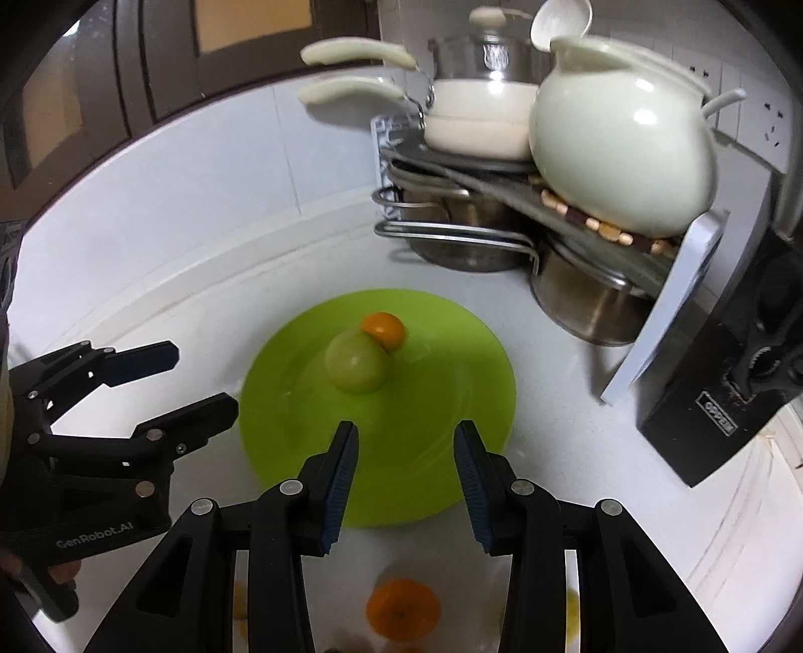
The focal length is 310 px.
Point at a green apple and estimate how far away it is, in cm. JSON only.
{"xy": [358, 363], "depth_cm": 21.6}
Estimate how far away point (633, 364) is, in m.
0.167
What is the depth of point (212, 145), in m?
0.272
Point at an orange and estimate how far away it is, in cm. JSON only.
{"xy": [383, 327], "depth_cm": 24.9}
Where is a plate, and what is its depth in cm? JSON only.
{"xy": [452, 372], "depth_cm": 25.0}
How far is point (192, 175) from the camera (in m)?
0.283
